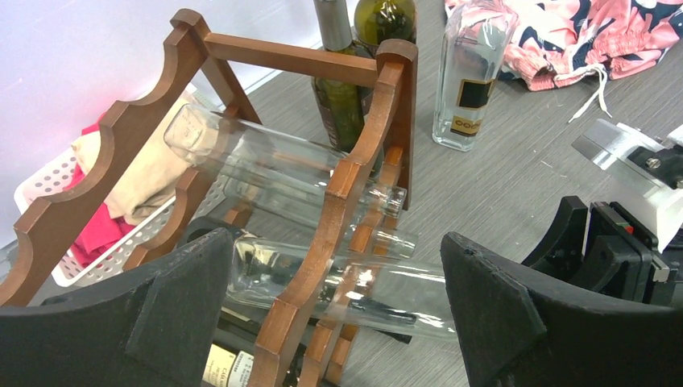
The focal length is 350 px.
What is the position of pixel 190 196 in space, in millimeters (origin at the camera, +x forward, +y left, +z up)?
(382, 166, -1)

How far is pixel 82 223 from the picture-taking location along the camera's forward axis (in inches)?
10.90

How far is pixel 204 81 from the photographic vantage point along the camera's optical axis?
0.610 meters

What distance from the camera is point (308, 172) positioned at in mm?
340

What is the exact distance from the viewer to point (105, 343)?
0.069m

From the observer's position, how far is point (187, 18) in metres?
0.315

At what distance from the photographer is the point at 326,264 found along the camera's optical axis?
22.2 cm

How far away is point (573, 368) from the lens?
65mm

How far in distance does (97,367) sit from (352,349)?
0.384 metres

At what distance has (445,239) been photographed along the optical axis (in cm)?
14.4

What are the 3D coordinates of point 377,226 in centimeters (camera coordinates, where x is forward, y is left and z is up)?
(34.1, -3.5, -3.0)

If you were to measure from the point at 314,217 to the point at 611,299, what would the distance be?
0.339 metres

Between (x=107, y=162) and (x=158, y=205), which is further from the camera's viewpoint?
(x=158, y=205)

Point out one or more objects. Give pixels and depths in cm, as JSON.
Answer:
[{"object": "bottle", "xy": [386, 292], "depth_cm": 28.7}, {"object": "scalloped rail", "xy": [347, 185], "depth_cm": 21.9}]

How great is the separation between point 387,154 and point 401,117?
50 mm

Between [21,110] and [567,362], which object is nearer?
[567,362]

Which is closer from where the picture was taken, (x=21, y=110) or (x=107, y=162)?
(x=107, y=162)

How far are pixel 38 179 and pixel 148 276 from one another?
1.916ft
